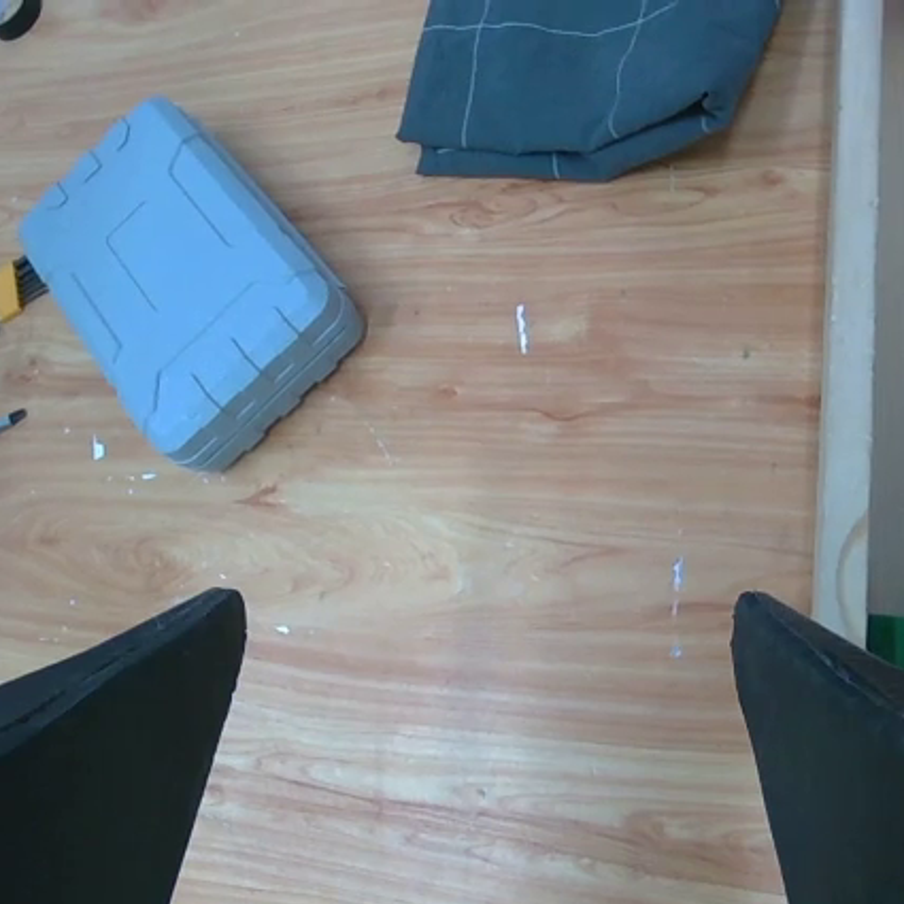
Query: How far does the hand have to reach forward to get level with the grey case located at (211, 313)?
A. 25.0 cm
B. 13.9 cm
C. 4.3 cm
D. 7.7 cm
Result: A. 25.0 cm
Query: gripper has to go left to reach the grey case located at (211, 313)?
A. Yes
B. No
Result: A. Yes
